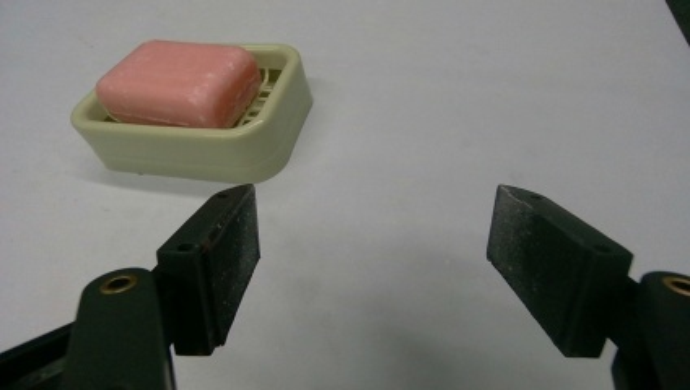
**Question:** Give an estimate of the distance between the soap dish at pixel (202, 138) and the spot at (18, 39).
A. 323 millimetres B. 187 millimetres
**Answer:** A.

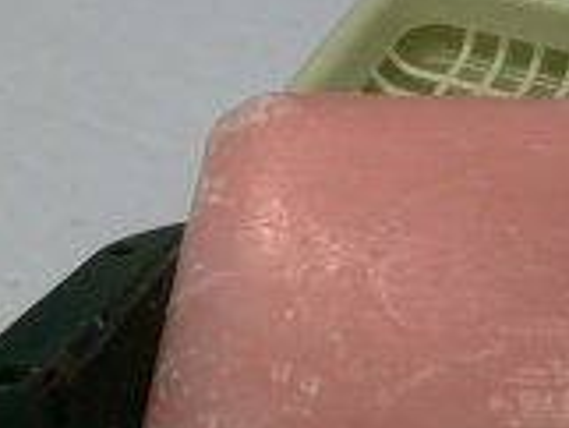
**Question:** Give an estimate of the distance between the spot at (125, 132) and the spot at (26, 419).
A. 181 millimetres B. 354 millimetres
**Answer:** A.

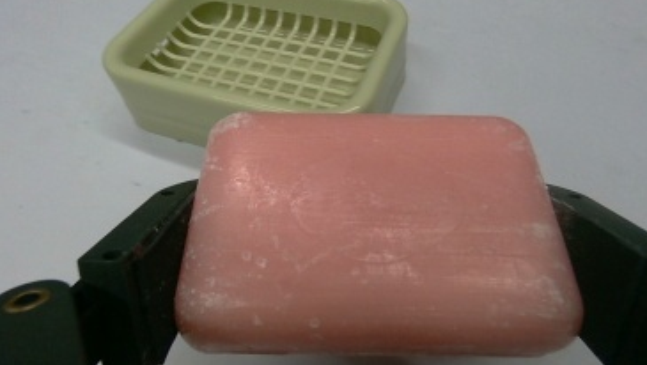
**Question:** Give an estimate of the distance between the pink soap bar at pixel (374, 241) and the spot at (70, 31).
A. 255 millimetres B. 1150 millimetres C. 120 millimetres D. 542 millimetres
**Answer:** A.

